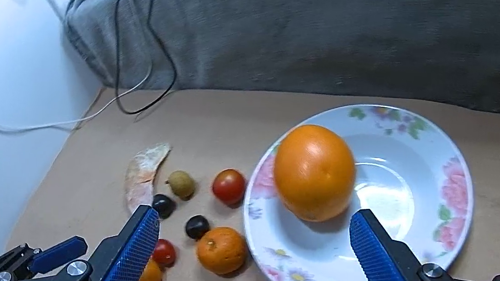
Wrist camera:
Looking at the picture, what's the actual width of the large orange?
Answer: 6.2 cm
What's the depth to the large orange?
Answer: 18.8 cm
Range to the flowered white plate?
Answer: 19.8 cm
